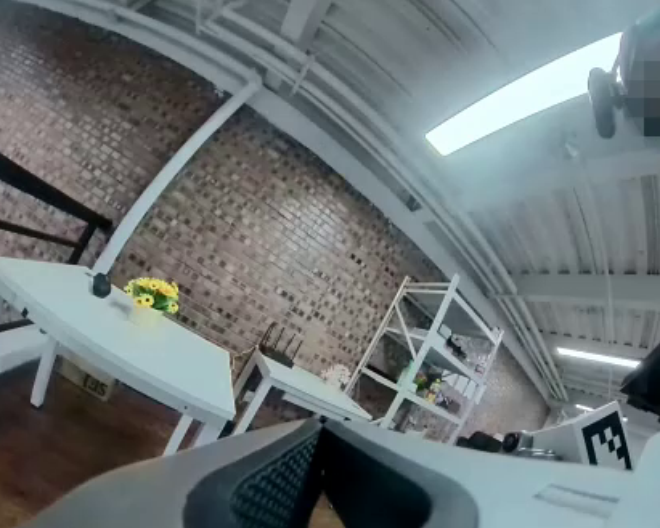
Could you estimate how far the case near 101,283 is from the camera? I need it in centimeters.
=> 65.0
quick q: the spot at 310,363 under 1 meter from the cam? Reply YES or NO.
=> NO
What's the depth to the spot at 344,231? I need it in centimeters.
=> 209.4
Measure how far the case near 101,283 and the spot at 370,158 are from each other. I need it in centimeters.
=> 244.3
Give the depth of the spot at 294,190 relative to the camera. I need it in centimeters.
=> 194.1
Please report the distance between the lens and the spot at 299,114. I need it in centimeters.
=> 201.3
